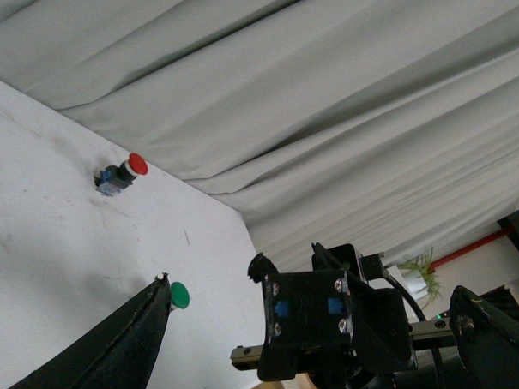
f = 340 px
Is the green button at (x=180, y=293) right of the gripper or left of it? left
how far is the green button at (x=180, y=293) in front of gripper along the direction its pointing
(Unit: cm) Roughly is fine. 27cm
